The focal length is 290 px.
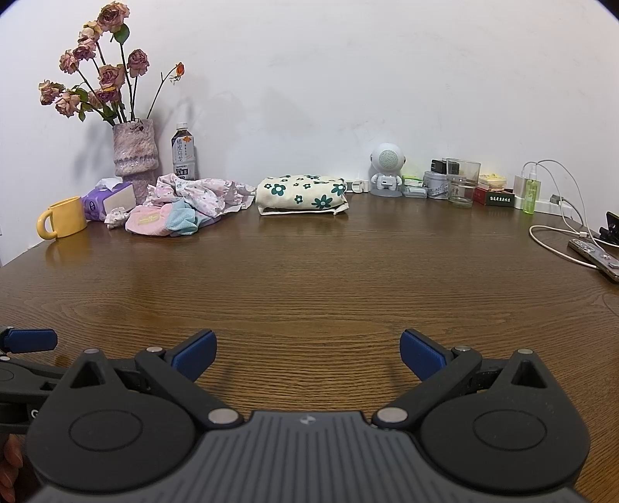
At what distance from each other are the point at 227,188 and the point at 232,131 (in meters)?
0.276

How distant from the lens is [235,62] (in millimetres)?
627

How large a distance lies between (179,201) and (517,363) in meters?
0.543

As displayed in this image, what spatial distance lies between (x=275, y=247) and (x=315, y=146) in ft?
1.443

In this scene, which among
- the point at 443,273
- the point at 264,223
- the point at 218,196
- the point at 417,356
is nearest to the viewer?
the point at 417,356

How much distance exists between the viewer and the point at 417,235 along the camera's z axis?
16.56 inches

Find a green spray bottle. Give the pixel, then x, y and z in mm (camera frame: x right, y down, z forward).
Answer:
(531,194), at (568, -173, 565)

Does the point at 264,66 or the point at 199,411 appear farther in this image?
the point at 264,66

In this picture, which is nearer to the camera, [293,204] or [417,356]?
[417,356]

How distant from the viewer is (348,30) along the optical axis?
22.61 inches

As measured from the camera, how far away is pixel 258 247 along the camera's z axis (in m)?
0.385

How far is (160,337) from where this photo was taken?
21.3 cm

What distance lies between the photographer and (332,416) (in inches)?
2.27

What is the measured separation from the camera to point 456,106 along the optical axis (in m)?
0.632

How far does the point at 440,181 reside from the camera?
25.58 inches

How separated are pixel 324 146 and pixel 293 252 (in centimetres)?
45.6

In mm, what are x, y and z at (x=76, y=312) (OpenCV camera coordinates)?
(-251, 55, 235)

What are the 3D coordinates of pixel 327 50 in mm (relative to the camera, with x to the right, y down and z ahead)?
(48, -548, 604)
